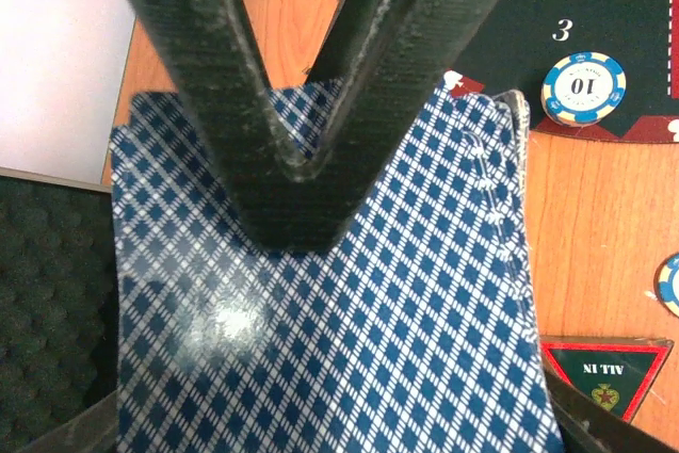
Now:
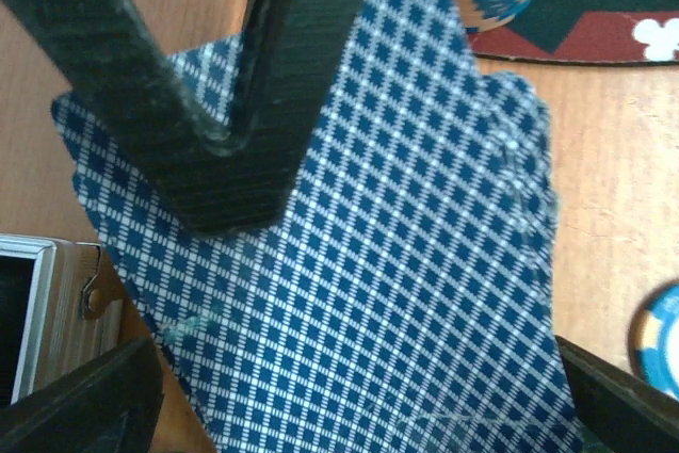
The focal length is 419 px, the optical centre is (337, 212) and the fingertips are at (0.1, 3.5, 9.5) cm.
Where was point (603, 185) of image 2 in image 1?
[646, 203]
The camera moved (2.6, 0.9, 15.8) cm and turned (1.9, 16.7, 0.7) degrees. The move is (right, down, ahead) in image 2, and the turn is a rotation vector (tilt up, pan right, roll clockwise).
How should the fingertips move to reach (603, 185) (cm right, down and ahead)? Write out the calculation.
Match in image 1: (646, 203)
Lens distortion: small
Corrected for the turn = (646, 203) rotated by (-1.9, -16.7, -0.7) degrees = (487, 215)
Disparity in x = 487 − 603 = -116 px
Pixels from centre = 487 − 337 = 150 px
Depth = (focal length × move right − pixels from centre × move ahead) / disparity = (419 × 2.6 − 150 × 15.8) / (-116) = (1089.4 − 2370) / (-116) = -1280.6 / (-116) = 11.0 cm
Right of the camera = (x − centre x) × depth / focal length = (603 − 337) × 11.0 / 419 = 7.0 cm
Down from the camera = (y − centre y) × depth / focal length = (185 − 212) × 11.0 / 419 = -0.7 cm
From the fingertips = (right, down, depth) − fingertips = (7.0, -0.7, 11.0) − (0.1, 3.5, 9.5) = (6.9, -4.2, 1.5) cm
Between the fingers? no
